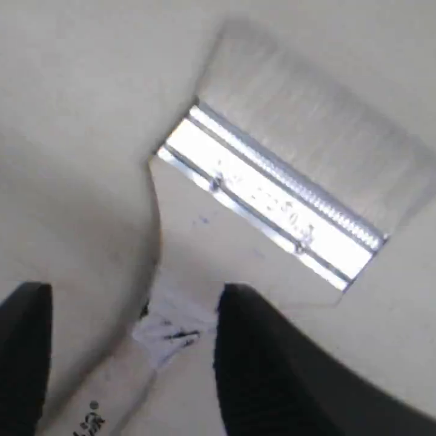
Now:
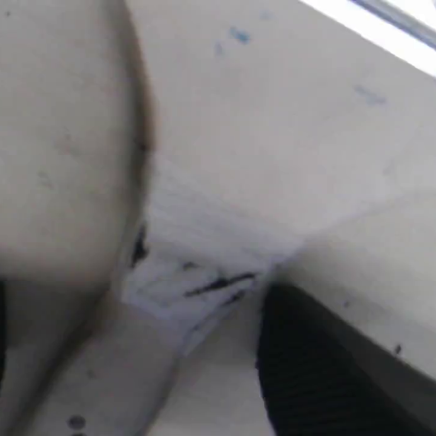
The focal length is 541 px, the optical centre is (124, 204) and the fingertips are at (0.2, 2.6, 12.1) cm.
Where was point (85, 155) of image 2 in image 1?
[124, 262]
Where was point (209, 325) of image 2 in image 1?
[173, 359]
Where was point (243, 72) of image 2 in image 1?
[204, 235]
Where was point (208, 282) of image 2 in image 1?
[175, 333]
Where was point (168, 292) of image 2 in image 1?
[155, 335]
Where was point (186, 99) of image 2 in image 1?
[177, 242]
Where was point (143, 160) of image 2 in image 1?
[153, 269]
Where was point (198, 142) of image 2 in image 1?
[180, 263]
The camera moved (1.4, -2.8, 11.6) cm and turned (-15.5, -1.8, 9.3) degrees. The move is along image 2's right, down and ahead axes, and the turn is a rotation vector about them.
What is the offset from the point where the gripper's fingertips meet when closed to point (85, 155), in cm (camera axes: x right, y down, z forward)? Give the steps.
In image 1: (124, 262)
Lens distortion: small
Corrected for the turn = (124, 262) rotated by (15.5, 1.8, -9.3) degrees = (139, 113)
Shift in x = 139 − 85 = 54 px
Pixels from centre = 139 − 124 = 15 px
Depth = (focal length × move right − pixels from centre × move ahead) / shift = (541 × 1.4 − 15 × 11.6) / 54 = (757.4 − 174) / 54 = 583.4 / 54 = 10.8 cm
Right of the camera = (x − centre x) × depth / focal length = (85 − 124) × 10.8 / 541 = -0.8 cm
Down from the camera = (y − centre y) × depth / focal length = (155 − 204) × 10.8 / 541 = -1.0 cm
From the fingertips = (right, down, depth) − fingertips = (-0.8, -1.0, 10.8) − (0.2, 2.6, 12.1) = (-1.0, -3.6, -1.3) cm
Would closing now pinch that exact spot? no
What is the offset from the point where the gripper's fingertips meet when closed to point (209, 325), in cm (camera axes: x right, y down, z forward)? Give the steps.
In image 1: (173, 359)
Lens distortion: small
Corrected for the turn = (173, 359) rotated by (15.5, 1.8, -9.3) degrees = (200, 199)
Shift in y = 199 − 325 = -126 px
Pixels from centre = 199 − 204 = -5 px
Depth = (focal length × move down − pixels from centre × move ahead) / shift = (541 × (-2.8) − (-5) × 11.6) / (-126) = (-1514.8 − (-58)) / (-126) = -1456.8 / (-126) = 11.6 cm
Right of the camera = (x − centre x) × depth / focal length = (209 − 124) × 11.6 / 541 = 1.8 cm
Down from the camera = (y − centre y) × depth / focal length = (325 − 204) × 11.6 / 541 = 2.6 cm
From the fingertips = (right, down, depth) − fingertips = (1.8, 2.6, 11.6) − (0.2, 2.6, 12.1) = (1.6, 0.0, -0.5) cm
Would closing now pinch that exact spot? yes
